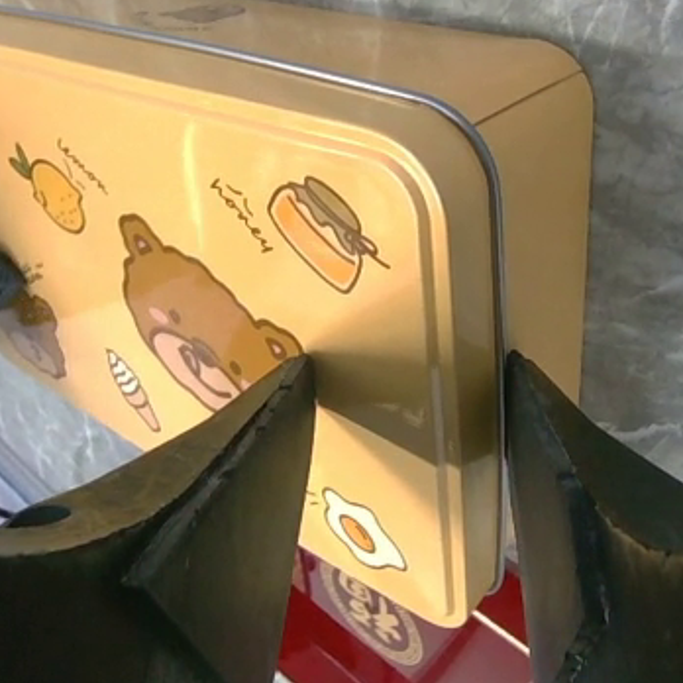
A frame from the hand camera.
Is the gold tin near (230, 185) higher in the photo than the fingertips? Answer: yes
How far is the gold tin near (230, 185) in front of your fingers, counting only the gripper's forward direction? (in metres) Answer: 0.016
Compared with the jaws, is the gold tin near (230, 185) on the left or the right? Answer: left
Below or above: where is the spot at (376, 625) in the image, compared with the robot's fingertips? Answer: below
